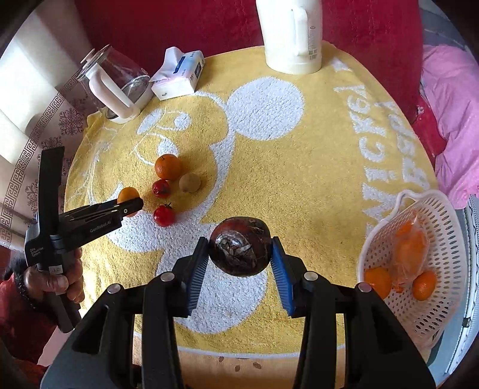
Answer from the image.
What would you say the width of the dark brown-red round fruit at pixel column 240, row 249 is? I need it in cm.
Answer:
Around 4.0 centimetres, I'd say.
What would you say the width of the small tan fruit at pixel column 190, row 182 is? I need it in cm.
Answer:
Around 3.0 centimetres, I'd say.
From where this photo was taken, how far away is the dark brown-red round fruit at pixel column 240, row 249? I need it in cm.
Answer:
I'd say 10.6 centimetres.
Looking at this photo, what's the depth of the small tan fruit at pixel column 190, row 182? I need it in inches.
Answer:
Maybe 9.4 inches.
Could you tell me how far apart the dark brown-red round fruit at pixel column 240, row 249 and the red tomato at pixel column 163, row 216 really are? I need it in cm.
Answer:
Just about 16.0 centimetres.
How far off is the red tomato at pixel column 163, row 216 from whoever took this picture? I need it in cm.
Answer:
Approximately 23.1 centimetres.
